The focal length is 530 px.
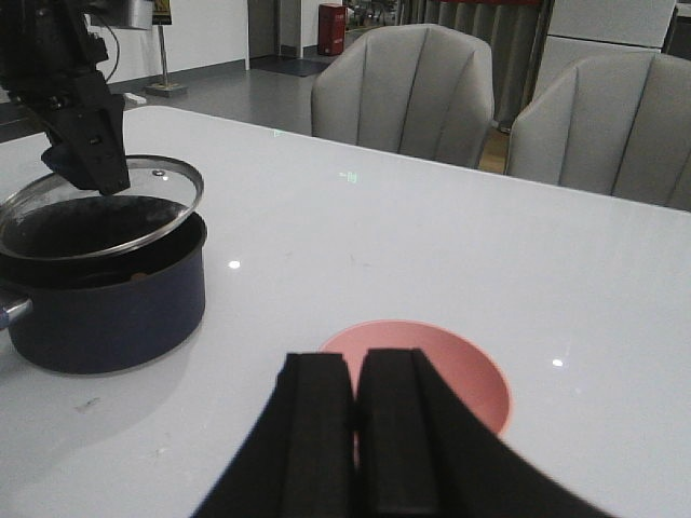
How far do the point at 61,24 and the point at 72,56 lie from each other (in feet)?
0.068

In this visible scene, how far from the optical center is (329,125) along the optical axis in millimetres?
1412

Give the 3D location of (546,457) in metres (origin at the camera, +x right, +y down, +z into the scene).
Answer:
(0.145, 0.149, 0.380)

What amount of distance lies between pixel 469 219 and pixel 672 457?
392 mm

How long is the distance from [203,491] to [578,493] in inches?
9.57

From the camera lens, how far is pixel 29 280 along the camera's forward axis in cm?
39.3

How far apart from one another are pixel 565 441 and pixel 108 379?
0.351 metres

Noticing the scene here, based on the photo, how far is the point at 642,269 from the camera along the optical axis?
0.629m

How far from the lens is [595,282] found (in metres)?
0.598

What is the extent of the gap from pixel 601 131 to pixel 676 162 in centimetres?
16.2

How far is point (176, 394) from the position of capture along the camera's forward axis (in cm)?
41.1

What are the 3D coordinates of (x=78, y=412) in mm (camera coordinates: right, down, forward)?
(-192, 121, 391)

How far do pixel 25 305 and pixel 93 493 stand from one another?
0.140 m

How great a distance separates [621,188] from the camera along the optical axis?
1.207 meters

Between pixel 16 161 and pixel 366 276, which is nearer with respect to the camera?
pixel 366 276

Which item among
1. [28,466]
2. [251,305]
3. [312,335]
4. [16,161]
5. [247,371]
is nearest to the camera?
[28,466]

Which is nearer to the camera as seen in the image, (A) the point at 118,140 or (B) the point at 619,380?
(A) the point at 118,140

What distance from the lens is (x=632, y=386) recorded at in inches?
17.75

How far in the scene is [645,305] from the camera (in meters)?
0.562

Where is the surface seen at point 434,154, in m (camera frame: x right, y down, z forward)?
(0.238, -0.237, 1.375)

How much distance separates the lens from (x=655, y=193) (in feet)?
3.803

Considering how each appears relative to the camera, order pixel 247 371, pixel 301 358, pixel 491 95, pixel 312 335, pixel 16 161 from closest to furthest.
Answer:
pixel 301 358
pixel 247 371
pixel 312 335
pixel 16 161
pixel 491 95
